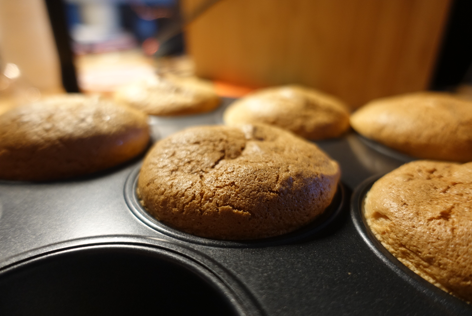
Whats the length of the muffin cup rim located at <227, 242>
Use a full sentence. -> The real-world length of the muffin cup rim located at <227, 242> comes to approximately 7.0 cm.
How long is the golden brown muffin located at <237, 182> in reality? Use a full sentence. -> The longest visible dimension of the golden brown muffin located at <237, 182> is 6.8 cm.
